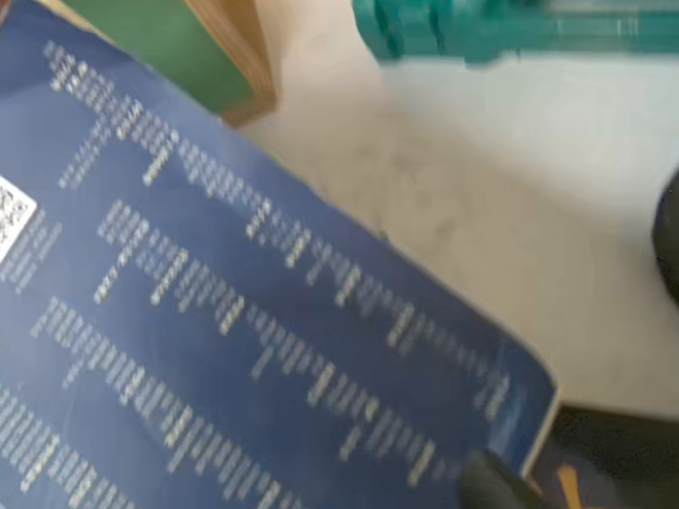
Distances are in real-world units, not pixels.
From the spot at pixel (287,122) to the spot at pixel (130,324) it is 22 cm.
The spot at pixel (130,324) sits 15 cm from the camera.
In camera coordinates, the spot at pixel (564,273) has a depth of 27 cm.
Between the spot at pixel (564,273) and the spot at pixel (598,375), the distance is 4 cm.
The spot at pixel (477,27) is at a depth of 29 cm.
